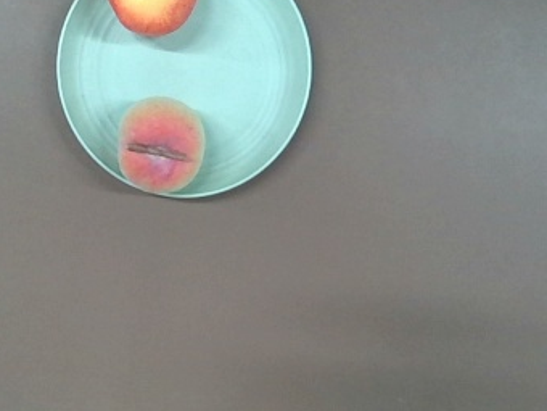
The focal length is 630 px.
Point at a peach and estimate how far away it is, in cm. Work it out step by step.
Position in the image: (160, 131)
Edges: (162, 97), (162, 192)
Size in the image = 192 − 97 = 95 px
Physical size ≈ 8.2 cm
Depth = focal length × physical size / size in the image = 630 × 8.2 / 95 = 54.4 cm
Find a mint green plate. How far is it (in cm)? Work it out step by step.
Position in the image: (235, 65)
Edges: (70, 121), (301, 19)
Size in the image = √((301 − 70)² + (121 − 19)²) = 253 px
Physical size ≈ 22.4 cm
Depth = focal length × physical size / size in the image = 630 × 22.4 / 253 = 55.8 cm
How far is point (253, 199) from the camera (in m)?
0.59
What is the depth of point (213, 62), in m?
0.57
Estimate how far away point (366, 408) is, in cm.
61.8
